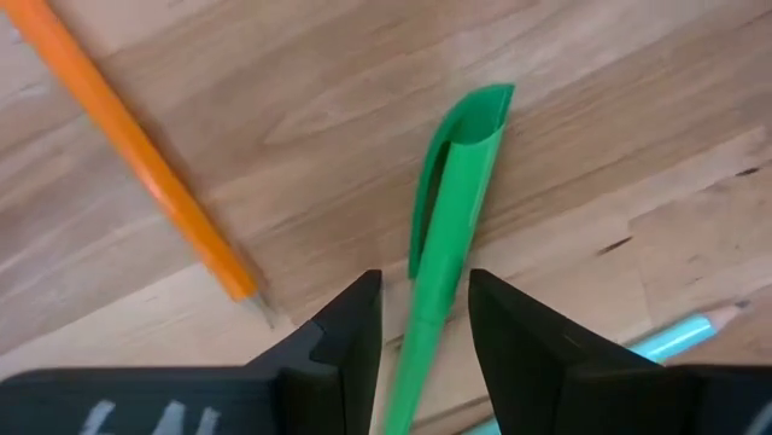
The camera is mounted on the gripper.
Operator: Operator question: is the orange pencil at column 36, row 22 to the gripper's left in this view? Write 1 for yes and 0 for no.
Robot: 1
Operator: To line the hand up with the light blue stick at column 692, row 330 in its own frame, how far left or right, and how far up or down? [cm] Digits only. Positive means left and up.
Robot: (-8.6, -2.2)
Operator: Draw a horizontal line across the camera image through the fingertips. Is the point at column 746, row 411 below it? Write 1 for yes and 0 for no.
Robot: 1
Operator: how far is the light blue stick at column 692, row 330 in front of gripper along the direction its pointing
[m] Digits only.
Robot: 0.009
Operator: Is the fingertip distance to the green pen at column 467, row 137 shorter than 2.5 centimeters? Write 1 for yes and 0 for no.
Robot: 0
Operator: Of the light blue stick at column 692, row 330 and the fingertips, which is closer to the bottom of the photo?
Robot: the light blue stick at column 692, row 330
